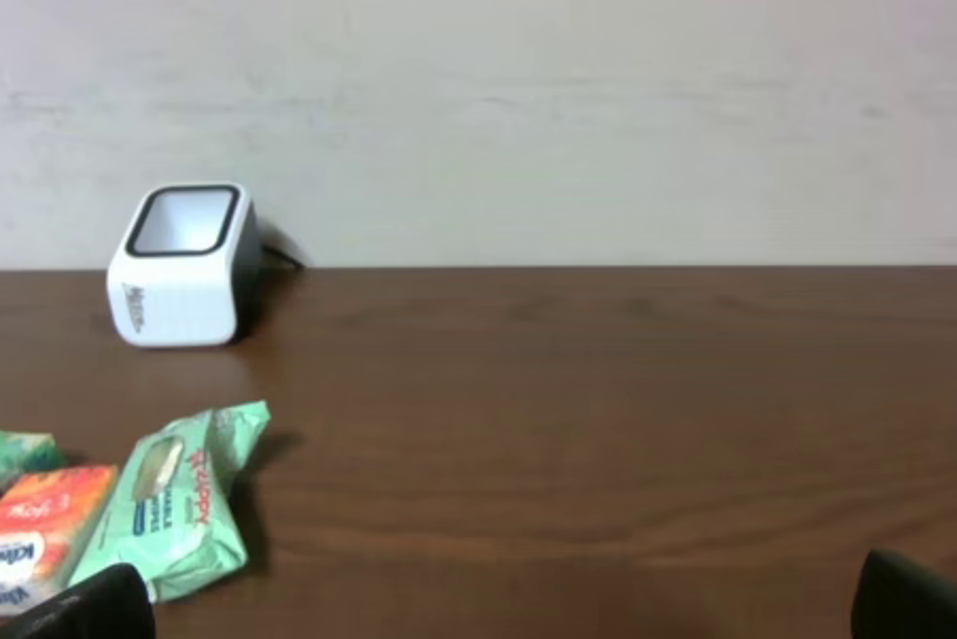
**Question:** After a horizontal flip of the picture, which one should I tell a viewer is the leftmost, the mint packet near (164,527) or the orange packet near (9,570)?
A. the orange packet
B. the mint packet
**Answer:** B

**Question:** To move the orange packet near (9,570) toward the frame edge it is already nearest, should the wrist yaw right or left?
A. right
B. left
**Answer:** A

